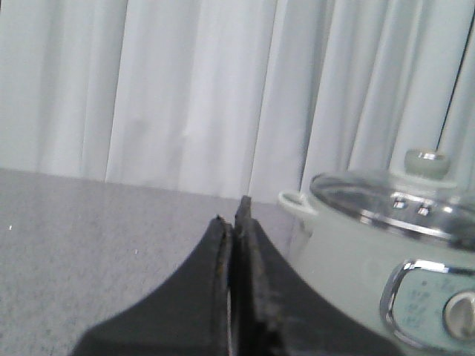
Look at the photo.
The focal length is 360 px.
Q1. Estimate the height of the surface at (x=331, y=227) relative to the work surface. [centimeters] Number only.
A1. 11.3

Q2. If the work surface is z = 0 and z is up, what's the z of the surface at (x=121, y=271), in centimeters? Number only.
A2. 0.0

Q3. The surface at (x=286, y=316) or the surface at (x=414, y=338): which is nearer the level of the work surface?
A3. surface at (x=414, y=338)

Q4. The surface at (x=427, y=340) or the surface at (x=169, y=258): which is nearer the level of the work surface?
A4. surface at (x=169, y=258)

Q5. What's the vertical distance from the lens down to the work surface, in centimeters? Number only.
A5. 22.6

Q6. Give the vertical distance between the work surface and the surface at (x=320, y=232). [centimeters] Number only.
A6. 10.2

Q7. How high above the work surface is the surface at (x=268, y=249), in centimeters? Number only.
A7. 18.9

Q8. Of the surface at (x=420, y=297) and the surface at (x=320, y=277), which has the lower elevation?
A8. surface at (x=320, y=277)

